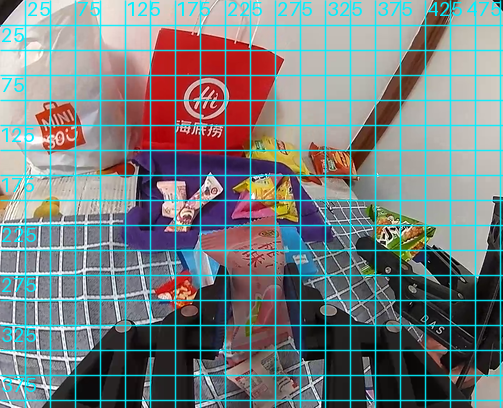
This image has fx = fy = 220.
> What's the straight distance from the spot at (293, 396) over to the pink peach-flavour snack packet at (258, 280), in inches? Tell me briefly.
Estimated: 9.1 inches.
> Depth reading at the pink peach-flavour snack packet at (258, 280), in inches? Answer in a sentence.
The camera is 4.0 inches from the pink peach-flavour snack packet at (258, 280).
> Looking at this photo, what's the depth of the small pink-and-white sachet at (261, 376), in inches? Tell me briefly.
7.5 inches.
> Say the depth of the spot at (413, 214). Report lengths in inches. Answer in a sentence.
It's 21.8 inches away.
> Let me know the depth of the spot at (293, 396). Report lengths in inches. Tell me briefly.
Around 7.7 inches.
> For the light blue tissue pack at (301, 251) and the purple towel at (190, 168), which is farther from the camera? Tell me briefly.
Farther: the purple towel
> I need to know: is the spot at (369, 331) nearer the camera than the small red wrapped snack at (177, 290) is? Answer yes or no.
yes
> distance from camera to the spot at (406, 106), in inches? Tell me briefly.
Roughly 21.4 inches.
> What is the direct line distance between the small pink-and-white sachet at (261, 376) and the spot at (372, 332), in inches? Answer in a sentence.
I get 7.8 inches.
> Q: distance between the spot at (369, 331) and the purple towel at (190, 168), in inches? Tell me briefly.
roughly 16.8 inches
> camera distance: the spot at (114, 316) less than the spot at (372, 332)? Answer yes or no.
no
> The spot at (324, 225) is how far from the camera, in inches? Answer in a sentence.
It's about 16.0 inches away.
